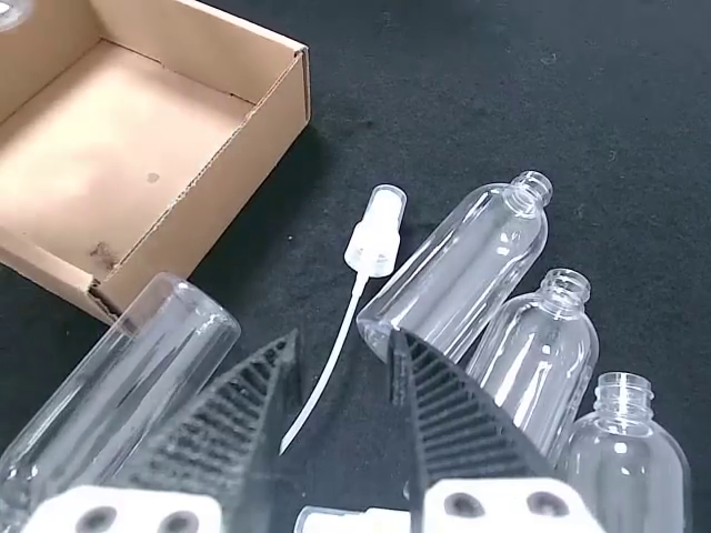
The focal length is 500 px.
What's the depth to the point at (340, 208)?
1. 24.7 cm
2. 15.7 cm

1.

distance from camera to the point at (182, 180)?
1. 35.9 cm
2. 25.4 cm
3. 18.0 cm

2.

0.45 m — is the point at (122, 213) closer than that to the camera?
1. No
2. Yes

2.

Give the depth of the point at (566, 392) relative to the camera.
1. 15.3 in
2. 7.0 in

2.

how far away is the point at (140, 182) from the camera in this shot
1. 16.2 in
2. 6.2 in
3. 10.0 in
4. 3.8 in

3.

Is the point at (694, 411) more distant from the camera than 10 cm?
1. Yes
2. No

1.

